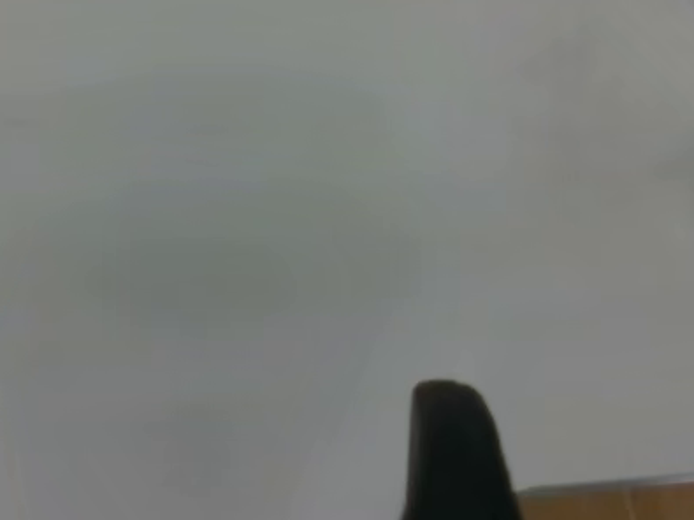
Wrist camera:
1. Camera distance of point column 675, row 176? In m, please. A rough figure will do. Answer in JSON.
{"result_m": 0.55}
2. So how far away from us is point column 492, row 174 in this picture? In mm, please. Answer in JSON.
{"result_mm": 542}
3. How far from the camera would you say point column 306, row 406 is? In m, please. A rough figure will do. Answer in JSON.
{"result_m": 0.49}
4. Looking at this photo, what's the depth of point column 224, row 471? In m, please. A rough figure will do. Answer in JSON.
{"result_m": 0.48}
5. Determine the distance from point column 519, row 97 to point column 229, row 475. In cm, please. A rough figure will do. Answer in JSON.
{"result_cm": 24}
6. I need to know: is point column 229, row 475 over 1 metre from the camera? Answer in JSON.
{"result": false}
